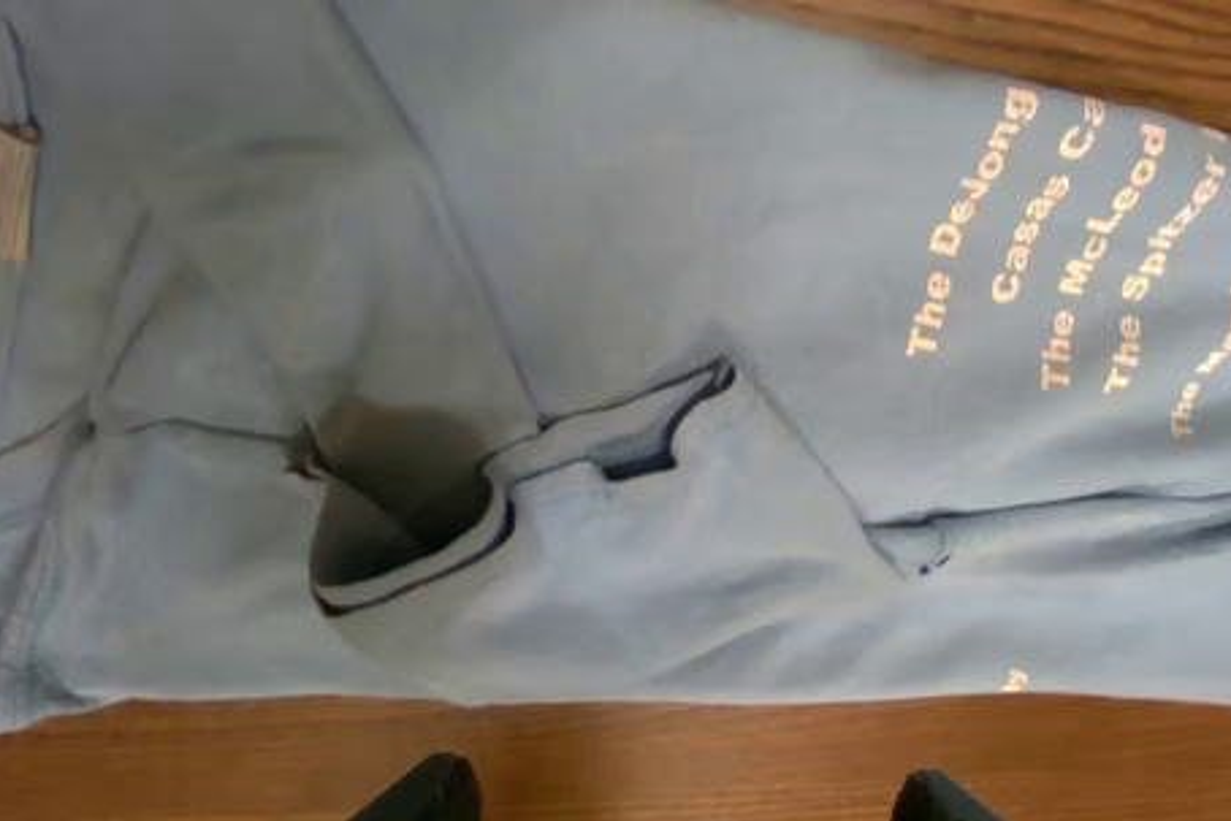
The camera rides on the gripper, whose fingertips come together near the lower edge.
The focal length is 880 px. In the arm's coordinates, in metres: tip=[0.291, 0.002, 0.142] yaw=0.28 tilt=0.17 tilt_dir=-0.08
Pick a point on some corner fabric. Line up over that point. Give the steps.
Corner fabric: at (614, 350)
Spot straight below the gripper: (597, 334)
Gap right in the picture ≈ 0.004 m
Gap up in the picture ≈ -0.004 m
Picture right, in the arm's axes = (cos(yaw), sin(yaw)) = (cos(0.28), sin(0.28)) = (0.961, 0.276)
Picture up, in the arm's axes = (-sin(yaw), cos(yaw)) = (-0.276, 0.961)
Move = gap right · picture right + gap up · picture up = 0.004 · (0.961, 0.276) + (-0.004) · (-0.276, 0.961) = (0.005, -0.003) m
Goal = tip + move = (0.291, 0.002) + (0.005, -0.003) = (0.296, -0.001) m
Length of the move = √(0.005² + (-0.003)²) = 0.006 m
Lined up to begin with (within 0.02 m)? 0.006 < 0.02, so yes
